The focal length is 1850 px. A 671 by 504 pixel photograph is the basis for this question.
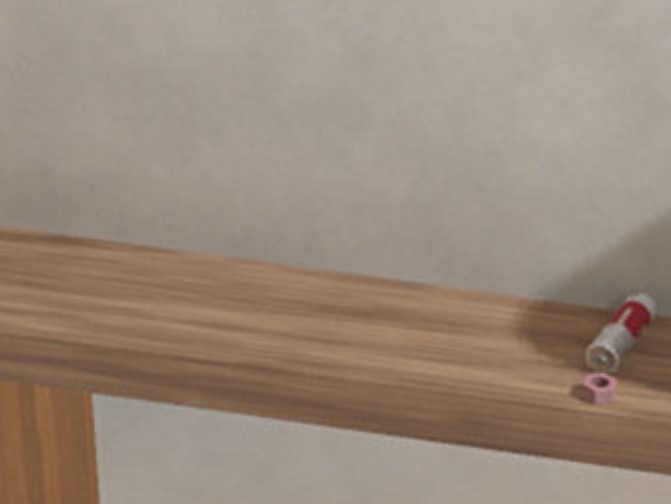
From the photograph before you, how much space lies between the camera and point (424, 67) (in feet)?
2.69

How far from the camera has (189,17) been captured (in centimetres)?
83.7

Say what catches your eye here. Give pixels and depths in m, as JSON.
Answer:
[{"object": "battery", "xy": [621, 334], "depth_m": 0.808}]

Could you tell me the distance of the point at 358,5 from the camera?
0.81 meters

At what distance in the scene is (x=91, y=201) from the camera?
2.952 ft

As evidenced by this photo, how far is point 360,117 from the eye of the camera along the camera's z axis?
33.03 inches

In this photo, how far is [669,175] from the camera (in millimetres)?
813
